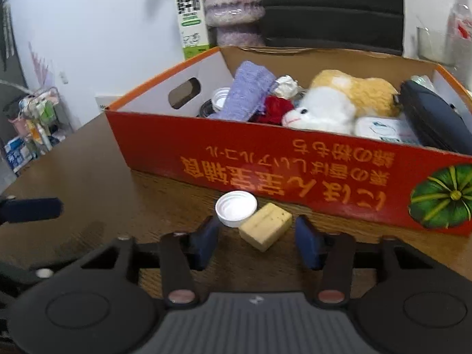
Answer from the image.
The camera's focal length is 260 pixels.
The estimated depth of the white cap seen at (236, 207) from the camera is 18.0 centimeters.
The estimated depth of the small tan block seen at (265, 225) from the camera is 16.2 centimeters.
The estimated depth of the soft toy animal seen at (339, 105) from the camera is 21.5 centimeters.
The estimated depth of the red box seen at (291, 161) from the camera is 15.6 centimeters.
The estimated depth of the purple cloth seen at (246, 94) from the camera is 24.0 centimeters.
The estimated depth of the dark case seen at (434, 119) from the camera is 13.8 centimeters.
